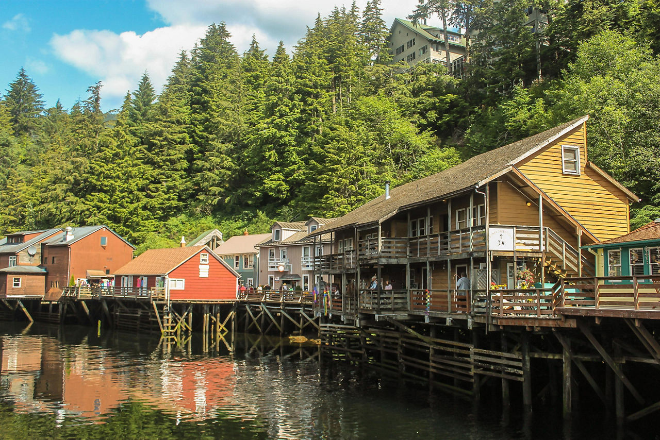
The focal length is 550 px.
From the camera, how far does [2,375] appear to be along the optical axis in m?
28.4

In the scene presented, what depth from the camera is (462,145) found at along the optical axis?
207ft

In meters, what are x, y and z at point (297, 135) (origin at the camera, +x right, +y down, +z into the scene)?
(-4.01, -10.49, 68.38)

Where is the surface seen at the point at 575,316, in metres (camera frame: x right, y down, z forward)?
(7.73, 3.05, 17.33)

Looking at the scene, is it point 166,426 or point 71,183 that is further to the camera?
point 71,183

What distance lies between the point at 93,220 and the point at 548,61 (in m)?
57.2

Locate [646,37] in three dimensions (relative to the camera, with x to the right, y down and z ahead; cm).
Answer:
(2750, -1587, 4769)

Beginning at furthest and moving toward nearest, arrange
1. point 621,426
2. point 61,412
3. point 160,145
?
point 160,145
point 61,412
point 621,426

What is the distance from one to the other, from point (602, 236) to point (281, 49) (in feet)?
207

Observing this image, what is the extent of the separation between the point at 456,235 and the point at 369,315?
722cm

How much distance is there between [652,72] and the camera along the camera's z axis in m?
38.9

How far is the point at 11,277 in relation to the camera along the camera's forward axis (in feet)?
192

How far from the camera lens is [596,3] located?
52.7m

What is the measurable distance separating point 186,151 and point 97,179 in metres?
13.2

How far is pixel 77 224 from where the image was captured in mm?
71875

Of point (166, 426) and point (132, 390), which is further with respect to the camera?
point (132, 390)

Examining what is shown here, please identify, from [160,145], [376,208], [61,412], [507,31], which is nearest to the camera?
[61,412]

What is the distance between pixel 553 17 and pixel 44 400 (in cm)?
6344

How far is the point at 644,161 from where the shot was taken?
33.7 meters

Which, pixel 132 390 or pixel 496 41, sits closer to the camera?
pixel 132 390

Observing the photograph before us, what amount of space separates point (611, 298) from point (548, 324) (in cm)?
216

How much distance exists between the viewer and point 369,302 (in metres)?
27.4

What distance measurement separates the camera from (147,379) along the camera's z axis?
2720 cm
